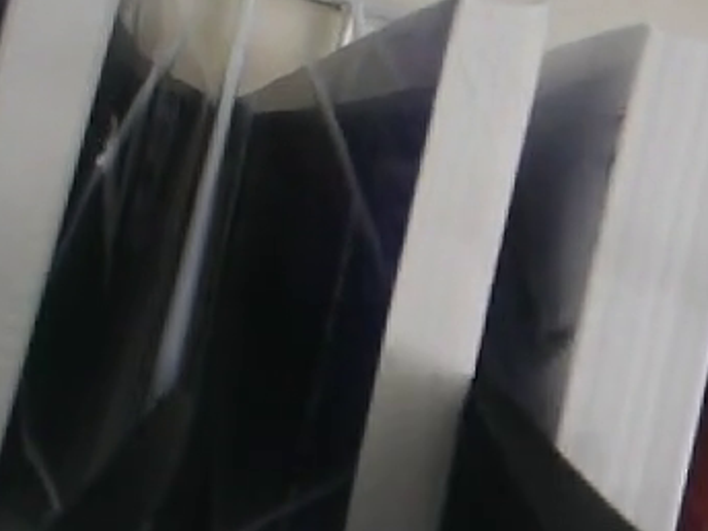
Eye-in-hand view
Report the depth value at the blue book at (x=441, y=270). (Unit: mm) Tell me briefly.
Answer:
Roughly 122 mm from the viewpoint.
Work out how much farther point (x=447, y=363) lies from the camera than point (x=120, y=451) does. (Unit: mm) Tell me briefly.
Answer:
Roughly 22 mm farther from the camera.
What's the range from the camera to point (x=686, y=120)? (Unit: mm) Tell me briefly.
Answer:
125 mm, roughly.
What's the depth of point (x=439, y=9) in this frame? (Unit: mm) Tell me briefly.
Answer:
About 129 mm from the camera.
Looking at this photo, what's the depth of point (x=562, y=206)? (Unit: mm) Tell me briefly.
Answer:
Its depth is about 133 mm.
